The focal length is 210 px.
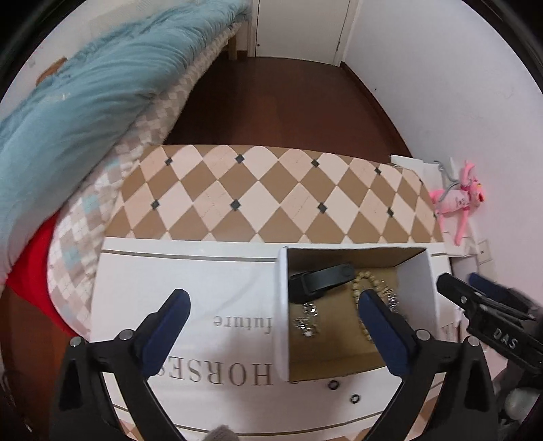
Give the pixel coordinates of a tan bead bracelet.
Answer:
(358, 288)

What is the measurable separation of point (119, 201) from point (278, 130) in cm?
92.4

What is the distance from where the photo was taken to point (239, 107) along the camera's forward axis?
42.08 inches

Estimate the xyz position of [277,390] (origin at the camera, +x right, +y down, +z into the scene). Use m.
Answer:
(0.005, 0.181, 0.185)

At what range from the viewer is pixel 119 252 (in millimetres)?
232

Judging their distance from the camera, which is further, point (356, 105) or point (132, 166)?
point (356, 105)

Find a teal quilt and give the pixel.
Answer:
(85,102)

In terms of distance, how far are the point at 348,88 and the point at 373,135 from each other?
25.47 inches

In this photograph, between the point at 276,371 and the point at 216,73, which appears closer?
the point at 276,371

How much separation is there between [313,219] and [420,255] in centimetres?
15.1

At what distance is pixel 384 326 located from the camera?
0.255 ft

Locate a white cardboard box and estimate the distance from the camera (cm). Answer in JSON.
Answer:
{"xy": [283, 305], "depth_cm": 16.3}

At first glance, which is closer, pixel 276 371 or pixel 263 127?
pixel 276 371

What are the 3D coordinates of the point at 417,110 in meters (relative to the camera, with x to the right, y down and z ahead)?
(0.793, -0.656, 0.793)

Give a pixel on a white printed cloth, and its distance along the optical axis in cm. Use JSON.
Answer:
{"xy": [204, 288], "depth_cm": 22.8}

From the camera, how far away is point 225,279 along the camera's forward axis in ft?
0.772

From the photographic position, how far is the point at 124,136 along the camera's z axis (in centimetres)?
30.3

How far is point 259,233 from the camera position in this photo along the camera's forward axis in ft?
0.864

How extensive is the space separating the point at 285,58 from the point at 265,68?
40.8 centimetres

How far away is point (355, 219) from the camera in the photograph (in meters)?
0.285

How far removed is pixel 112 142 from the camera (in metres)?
0.269
